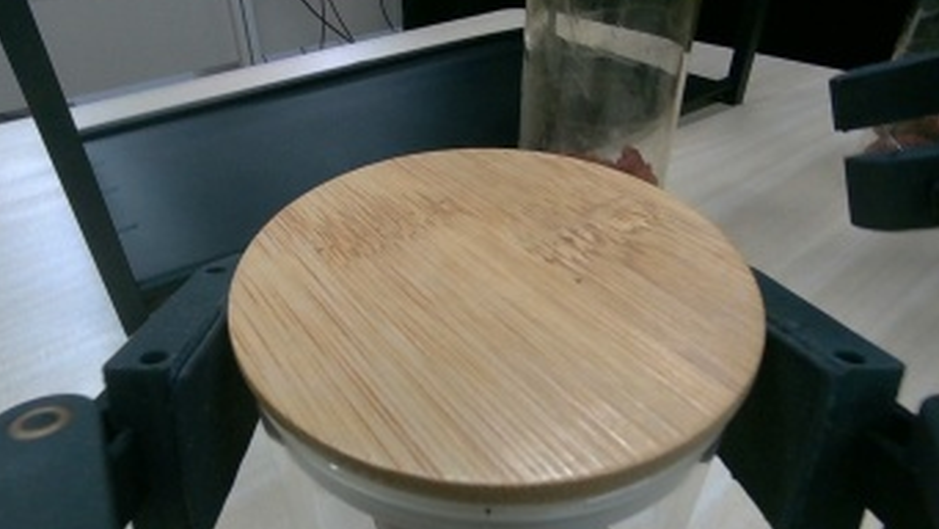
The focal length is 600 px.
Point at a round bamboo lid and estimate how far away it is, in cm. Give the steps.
Location: (499, 312)
Opposite edges: (229, 326), (761, 326)
Apparent span = 761 − 229 = 532 px
Physical span ≈ 5.5 cm
Depth = focal length × physical span ÷ apparent span = 600 × 5.5 ÷ 532 = 6.2 cm
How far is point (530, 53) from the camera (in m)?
0.24
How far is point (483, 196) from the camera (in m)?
0.08
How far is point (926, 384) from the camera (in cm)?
19.0
